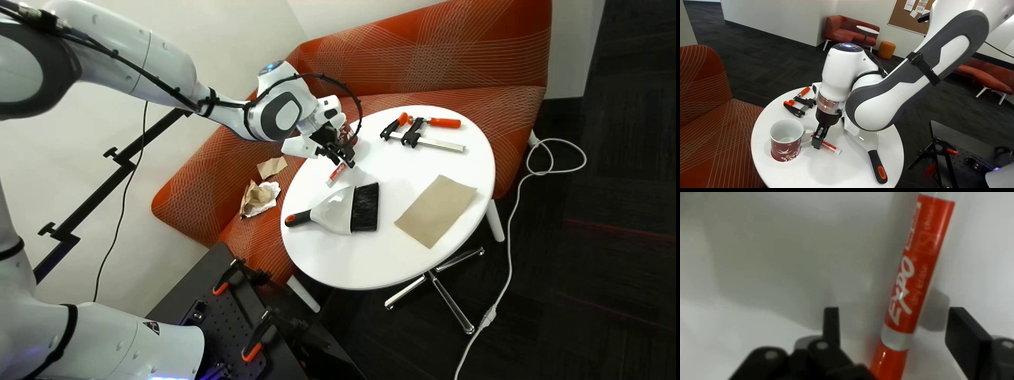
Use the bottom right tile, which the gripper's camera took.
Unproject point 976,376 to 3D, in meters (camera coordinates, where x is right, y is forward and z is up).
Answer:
(0.054, 0.136, -0.038)

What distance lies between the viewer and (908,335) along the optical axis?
159mm

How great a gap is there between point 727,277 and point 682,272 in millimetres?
22

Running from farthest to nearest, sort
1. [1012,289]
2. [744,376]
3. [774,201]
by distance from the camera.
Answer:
[1012,289] → [774,201] → [744,376]

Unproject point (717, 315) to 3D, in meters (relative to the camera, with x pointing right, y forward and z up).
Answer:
(-0.068, 0.167, -0.015)

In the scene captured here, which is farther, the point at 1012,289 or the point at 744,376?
the point at 1012,289

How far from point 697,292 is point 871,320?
91mm

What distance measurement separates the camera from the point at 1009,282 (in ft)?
0.547

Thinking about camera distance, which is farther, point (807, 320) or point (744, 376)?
point (807, 320)

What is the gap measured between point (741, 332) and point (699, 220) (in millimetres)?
61

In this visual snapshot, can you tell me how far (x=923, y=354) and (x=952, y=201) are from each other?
8.5 centimetres

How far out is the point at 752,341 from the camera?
0.174m

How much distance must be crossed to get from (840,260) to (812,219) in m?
0.024

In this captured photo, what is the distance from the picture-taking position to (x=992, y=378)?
0.106m

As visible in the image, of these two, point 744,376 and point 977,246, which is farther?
point 977,246

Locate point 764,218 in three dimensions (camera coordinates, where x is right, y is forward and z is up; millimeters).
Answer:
(-39, 149, 31)

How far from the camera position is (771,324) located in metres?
0.170

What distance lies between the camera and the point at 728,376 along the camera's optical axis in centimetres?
18.2

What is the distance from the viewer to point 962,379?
0.188 meters

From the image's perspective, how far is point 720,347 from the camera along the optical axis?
0.572 ft

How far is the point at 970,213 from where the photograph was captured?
0.153 metres

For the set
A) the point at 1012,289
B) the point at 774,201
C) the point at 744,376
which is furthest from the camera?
the point at 1012,289

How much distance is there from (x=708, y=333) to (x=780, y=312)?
0.041 m
